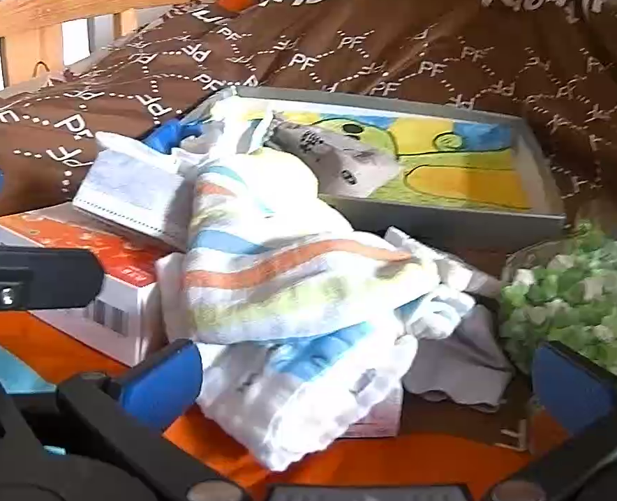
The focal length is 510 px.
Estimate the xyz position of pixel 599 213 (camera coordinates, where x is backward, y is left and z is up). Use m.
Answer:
(-0.288, -0.181, 0.021)

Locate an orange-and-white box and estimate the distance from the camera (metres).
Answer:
(130, 307), 0.238 metres

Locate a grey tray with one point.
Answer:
(543,182)

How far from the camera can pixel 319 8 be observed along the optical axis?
75.3 centimetres

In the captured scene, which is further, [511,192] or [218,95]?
[218,95]

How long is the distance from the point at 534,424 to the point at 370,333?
8.5 cm

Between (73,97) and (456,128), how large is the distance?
41.8cm

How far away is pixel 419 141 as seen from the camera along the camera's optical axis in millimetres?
547

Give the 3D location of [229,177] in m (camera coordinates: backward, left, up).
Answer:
(-0.291, 0.045, 0.041)

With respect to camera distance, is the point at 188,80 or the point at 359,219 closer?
the point at 359,219

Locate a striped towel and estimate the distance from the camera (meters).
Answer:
(292, 285), 0.215 meters

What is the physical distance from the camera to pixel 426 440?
0.764 ft

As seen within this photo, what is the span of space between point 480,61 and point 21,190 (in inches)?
22.85

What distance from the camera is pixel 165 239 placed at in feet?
0.899

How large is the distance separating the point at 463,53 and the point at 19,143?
0.563m

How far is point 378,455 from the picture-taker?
22.7cm

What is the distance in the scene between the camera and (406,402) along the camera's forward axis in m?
0.254

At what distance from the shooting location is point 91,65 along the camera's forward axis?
72.1cm

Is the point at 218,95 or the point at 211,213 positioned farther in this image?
the point at 218,95

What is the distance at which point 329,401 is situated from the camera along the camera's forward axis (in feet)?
0.686
